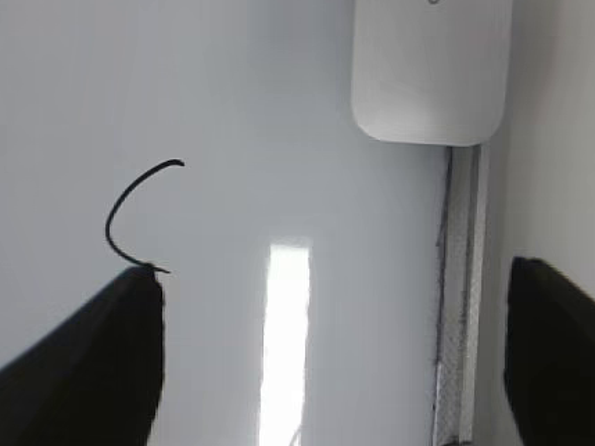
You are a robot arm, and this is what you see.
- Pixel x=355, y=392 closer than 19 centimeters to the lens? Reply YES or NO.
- NO
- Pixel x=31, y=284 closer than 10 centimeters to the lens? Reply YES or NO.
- NO
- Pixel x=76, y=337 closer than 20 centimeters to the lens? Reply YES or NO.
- YES
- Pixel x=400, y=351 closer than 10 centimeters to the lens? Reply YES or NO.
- NO
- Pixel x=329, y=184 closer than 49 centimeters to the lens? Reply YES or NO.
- YES
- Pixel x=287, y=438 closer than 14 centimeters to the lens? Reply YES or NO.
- NO
